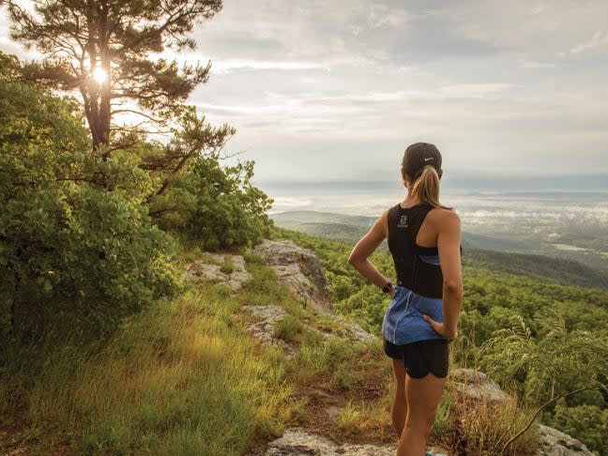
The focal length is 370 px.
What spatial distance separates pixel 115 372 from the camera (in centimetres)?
445

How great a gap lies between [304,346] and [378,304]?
23.7 meters

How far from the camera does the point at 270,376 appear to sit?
200 inches

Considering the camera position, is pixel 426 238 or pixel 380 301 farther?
pixel 380 301

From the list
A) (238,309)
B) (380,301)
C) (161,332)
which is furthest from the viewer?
(380,301)

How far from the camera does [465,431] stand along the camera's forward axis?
3870 millimetres

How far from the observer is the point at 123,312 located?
472 cm

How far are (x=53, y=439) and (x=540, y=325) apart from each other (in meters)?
5.04

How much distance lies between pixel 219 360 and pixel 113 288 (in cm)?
186

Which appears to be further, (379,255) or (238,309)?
(379,255)

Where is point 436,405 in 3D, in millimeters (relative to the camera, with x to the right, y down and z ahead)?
(1058, 1416, 2901)

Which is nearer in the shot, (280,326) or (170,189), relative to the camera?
(280,326)

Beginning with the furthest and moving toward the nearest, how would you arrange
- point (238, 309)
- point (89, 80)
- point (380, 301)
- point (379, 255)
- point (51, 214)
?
point (379, 255)
point (380, 301)
point (89, 80)
point (238, 309)
point (51, 214)

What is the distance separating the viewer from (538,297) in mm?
44491

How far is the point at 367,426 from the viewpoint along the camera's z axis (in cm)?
427

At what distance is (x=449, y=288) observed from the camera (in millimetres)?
2588

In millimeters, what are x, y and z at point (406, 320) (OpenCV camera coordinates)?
(825, 741, 2926)

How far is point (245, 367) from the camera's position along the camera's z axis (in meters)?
5.11

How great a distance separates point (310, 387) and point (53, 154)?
4470 mm

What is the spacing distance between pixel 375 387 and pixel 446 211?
3767mm

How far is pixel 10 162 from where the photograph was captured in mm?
4039

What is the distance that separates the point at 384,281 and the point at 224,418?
2.22 m

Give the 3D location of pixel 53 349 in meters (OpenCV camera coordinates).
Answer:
(-2.99, 1.45, 4.45)
